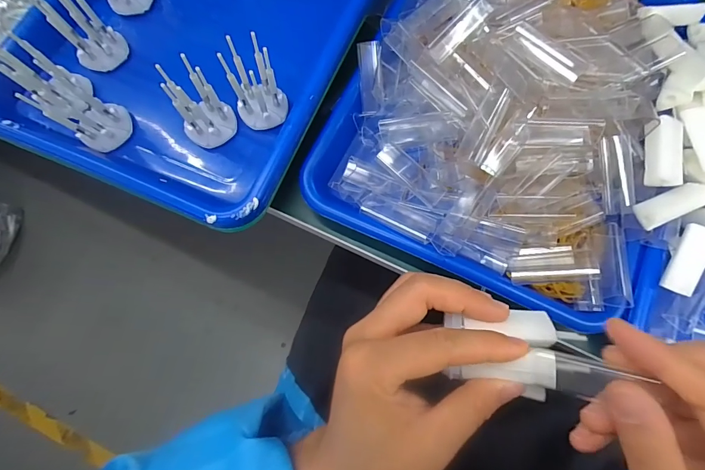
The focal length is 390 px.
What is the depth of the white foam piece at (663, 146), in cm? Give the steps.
Edges: (663, 114), (663, 187)
Actual size ≈ 4.8 cm
Size in the image = 187 - 114 = 73 px
Distance from the camera = focal length × actual size / size in the image = 390 × 4.8 / 73 = 25.6 cm
